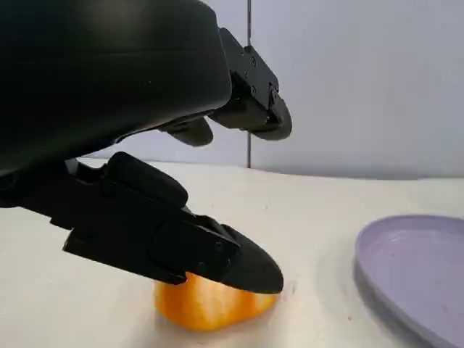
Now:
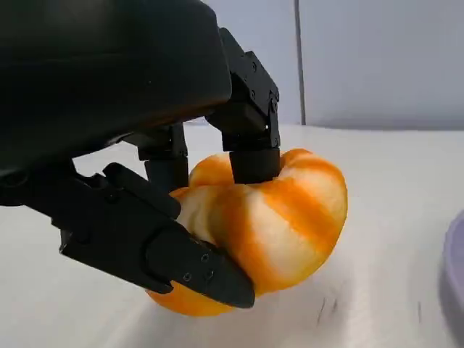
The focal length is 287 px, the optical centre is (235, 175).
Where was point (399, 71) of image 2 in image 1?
[320, 133]
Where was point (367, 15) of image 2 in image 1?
[299, 92]
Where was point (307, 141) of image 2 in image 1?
[255, 180]
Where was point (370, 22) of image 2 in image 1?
[301, 97]
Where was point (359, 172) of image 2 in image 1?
[297, 205]
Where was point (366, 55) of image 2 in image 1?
[298, 119]
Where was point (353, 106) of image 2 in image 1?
[287, 156]
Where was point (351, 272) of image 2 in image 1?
[301, 269]
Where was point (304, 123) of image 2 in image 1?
[249, 167]
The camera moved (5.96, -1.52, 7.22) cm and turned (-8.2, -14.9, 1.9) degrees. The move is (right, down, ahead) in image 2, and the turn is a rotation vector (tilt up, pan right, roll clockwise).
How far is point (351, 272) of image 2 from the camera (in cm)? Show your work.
Match in image 1: (301, 269)
Lens distortion: small
Corrected for the turn = (301, 269) rotated by (8.2, 14.9, -1.9) degrees = (385, 228)
Disparity in y = 228 - 272 = -44 px
Pixels from centre = 228 - 175 = 53 px
Depth = (focal length * move down - pixels from centre * move ahead) / disparity = (287 * (-1.52) - 53 * 7.22) / (-44) = (-436.24 - 382.66) / (-44) = -818.9 / (-44) = 18.6 cm
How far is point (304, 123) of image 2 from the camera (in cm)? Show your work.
Match in image 1: (249, 167)
Lens distortion: small
Corrected for the turn = (249, 167) rotated by (8.2, 14.9, -1.9) degrees = (326, 122)
Disparity in x = 326 - 304 = 22 px
Pixels from centre = 326 - 235 = 91 px
Depth = (focal length * move right - pixels from centre * move ahead) / disparity = (287 * 5.96 - 91 * 7.22) / 22 = (1710.52 - 657.02) / 22 = 1053.5 / 22 = 47.9 cm
